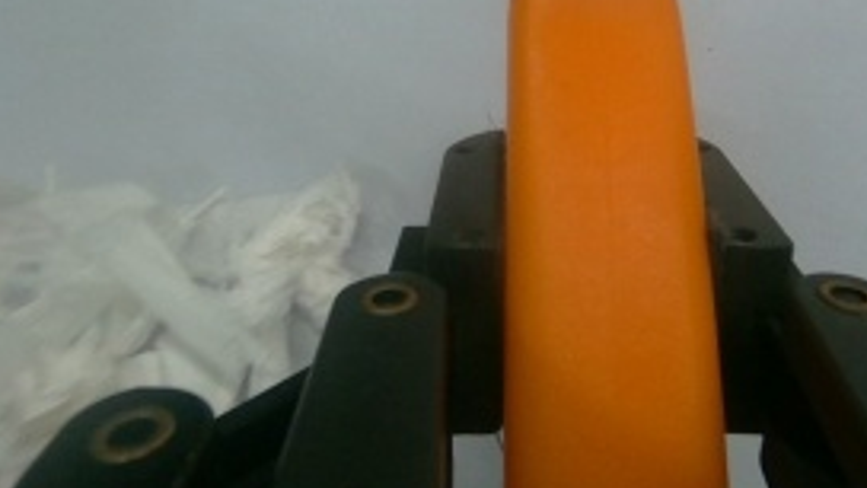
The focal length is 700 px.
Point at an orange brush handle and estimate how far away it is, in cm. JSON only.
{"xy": [616, 464], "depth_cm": 6.5}
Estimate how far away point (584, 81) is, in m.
0.086
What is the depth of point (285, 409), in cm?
6.8
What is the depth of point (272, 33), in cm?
22.1
